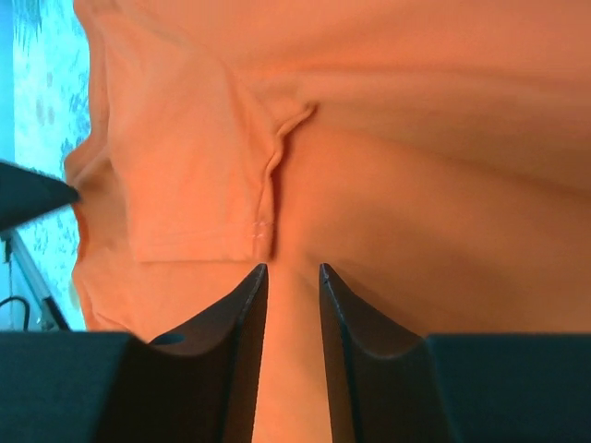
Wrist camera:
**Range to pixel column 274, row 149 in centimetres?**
17.0 centimetres

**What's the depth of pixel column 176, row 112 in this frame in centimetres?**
21.8 centimetres

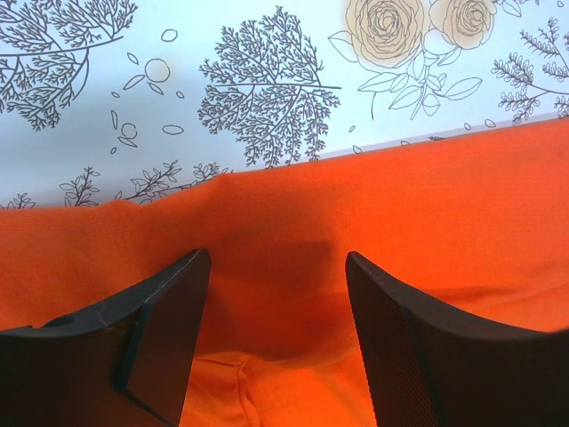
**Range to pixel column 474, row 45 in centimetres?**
16.0 centimetres

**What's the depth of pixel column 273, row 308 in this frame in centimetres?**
15.8 centimetres

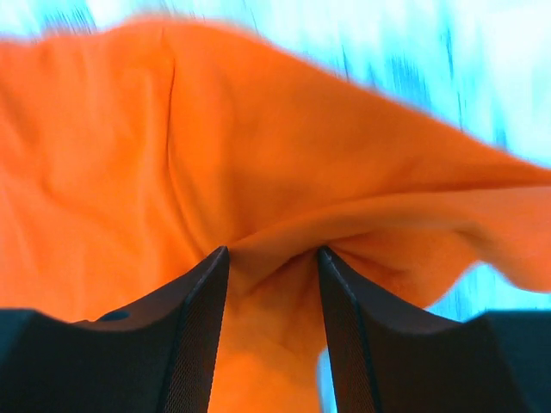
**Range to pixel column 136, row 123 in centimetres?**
15.4 centimetres

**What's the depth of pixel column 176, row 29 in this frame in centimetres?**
14.0 centimetres

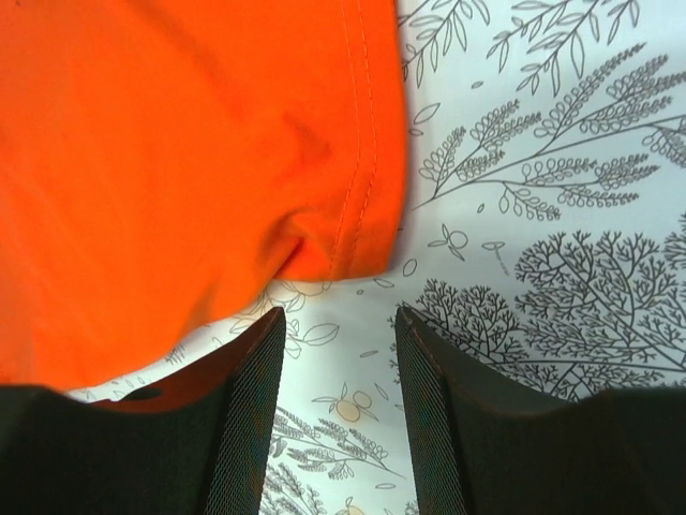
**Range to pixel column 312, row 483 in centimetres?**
20.9 centimetres

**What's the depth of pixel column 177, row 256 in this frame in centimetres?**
19.6 centimetres

